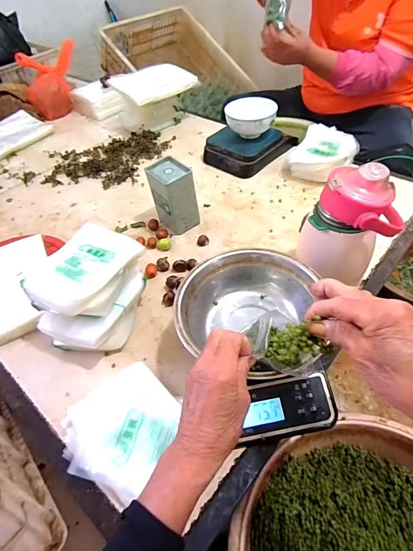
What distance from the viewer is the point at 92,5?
1.681 m

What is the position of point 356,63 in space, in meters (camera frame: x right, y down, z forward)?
(0.381, -0.538, 0.845)

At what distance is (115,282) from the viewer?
0.451 meters

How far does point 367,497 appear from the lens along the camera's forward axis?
51.9cm

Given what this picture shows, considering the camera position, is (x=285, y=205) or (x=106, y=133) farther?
(x=106, y=133)

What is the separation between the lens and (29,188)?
82.0 cm

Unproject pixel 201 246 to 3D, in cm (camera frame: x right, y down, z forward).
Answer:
(-1.0, -5.6, 63.8)

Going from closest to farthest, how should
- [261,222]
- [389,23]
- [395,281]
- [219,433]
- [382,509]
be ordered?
[219,433] < [382,509] < [261,222] < [389,23] < [395,281]

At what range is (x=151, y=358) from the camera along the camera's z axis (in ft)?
1.594

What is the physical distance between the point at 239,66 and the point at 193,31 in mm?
268

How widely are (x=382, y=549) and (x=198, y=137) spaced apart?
93.6cm

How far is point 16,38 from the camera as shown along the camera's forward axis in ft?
3.733

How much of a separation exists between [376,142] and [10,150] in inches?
42.72

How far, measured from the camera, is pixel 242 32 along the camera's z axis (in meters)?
1.438

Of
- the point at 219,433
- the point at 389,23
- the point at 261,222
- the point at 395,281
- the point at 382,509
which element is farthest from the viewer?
the point at 395,281

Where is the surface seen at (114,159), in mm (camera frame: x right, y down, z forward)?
(-239, -302, 866)

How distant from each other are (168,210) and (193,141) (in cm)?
37.9

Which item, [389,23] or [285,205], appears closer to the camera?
[285,205]

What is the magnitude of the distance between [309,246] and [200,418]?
33.3 centimetres

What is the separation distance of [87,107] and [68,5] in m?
1.026

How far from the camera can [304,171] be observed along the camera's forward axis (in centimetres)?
73.5

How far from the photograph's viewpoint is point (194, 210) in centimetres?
65.3

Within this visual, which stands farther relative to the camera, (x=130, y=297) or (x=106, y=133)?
(x=106, y=133)
